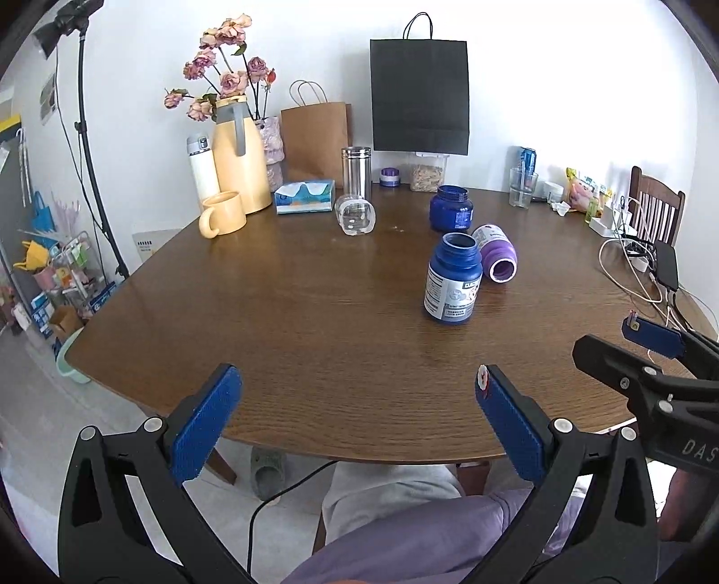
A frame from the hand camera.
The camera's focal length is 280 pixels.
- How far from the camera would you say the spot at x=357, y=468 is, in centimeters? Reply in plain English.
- The z-distance from the camera to the spot at x=357, y=468 is 31.3 centimeters.
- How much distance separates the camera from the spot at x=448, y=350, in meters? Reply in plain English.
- Looking through the camera, the spot at x=448, y=350 is about 0.290 meters away.
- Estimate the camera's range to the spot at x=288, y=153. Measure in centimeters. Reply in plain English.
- The camera is separated from the spot at x=288, y=153 by 75.0 centimeters.
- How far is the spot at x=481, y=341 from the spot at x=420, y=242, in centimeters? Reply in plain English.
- Taking depth into account, the spot at x=481, y=341 and the spot at x=420, y=242 are 24.1 centimeters apart.
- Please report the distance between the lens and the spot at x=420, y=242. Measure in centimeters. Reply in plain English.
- The range from the camera to the spot at x=420, y=242 is 48.7 centimeters.
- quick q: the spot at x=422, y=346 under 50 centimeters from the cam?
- yep
